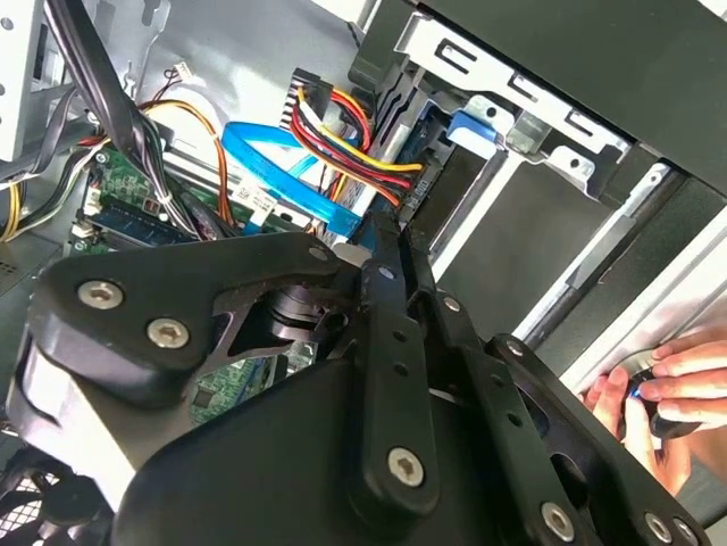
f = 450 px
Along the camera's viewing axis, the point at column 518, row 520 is 0.06 metres out.
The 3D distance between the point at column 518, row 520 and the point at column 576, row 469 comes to 0.04 metres.
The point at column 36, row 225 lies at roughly 0.32 metres from the camera.
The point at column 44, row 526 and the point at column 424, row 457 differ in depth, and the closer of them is the point at column 424, row 457.
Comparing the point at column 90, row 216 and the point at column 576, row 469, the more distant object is the point at column 90, row 216.
